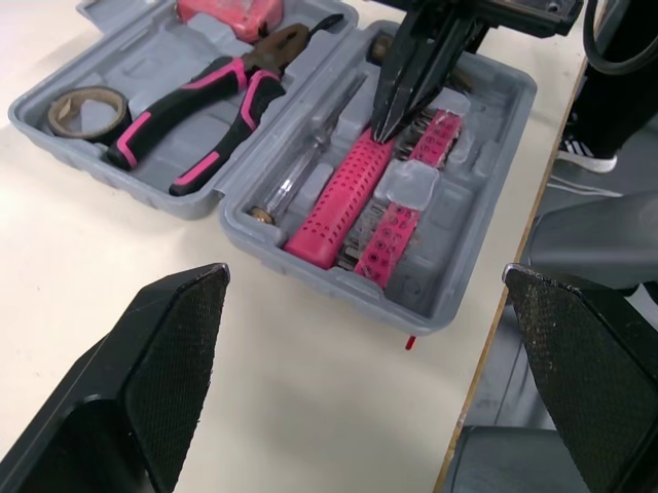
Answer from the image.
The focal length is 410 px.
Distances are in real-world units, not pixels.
A straight line from the point at [484, 330] to the point at [601, 174] would be 1256 mm long.
In this image, the depth of the point at [254, 463] is roughly 161 mm.
Checking the point at [365, 53] against the point at [203, 363], the farther from the camera turns out to be the point at [365, 53].
The camera is separated from the point at [527, 327] by 94 mm.
From where the picture was taken, the point at [601, 174] is about 1190 mm away.
The distance from the camera to the point at [76, 302] is 184 mm.
Relative to the camera, the point at [484, 330] sits at a depth of 202 mm.
The distance from the point at [76, 302] to the point at [365, 53] is 225 mm.
